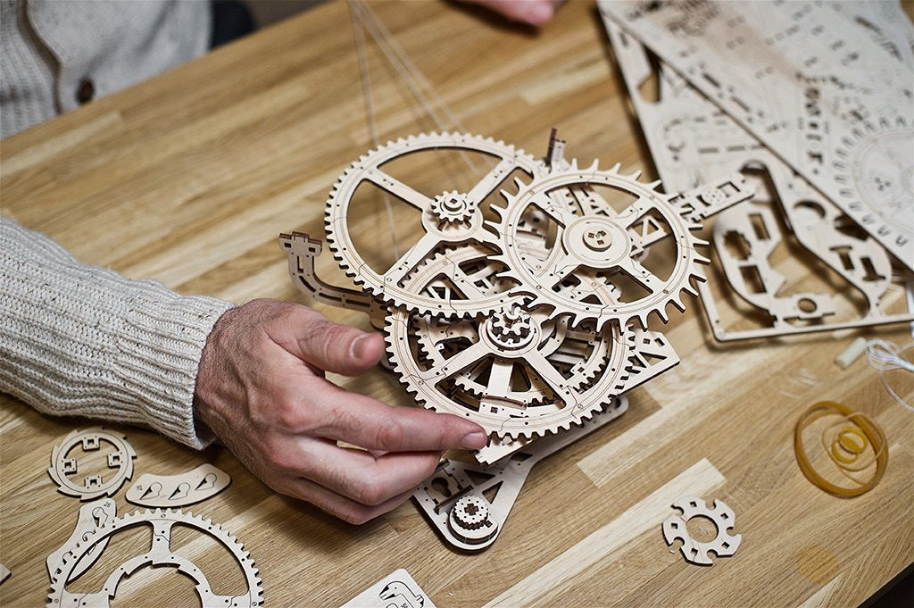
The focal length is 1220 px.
Question: How far away does the large toothed gear @ <504, 374> sit from the point where this was shot? A rough figure will do. Tell me briefly.
Answer: 67 cm.

Question: Say the depth of the surface at <893, 486>. A rough figure will do. Tell me briefly.
Answer: About 71 cm.

Question: Of the two, the surface at <796, 217> and the surface at <95, 505>, which one is farther back? Tell me briefly.
Answer: The surface at <796, 217>, by depth.

Question: What distance separates the surface at <862, 70> from the camera? A rough figure will do. Tell me briefly.
Answer: Maybe 90 cm.

Question: I need the actual distance from the surface at <796, 217> to the large toothed gear @ <504, 374>, not the on-screen one. A rough figure will do. Tell me briefly.
Answer: Just about 27 cm.

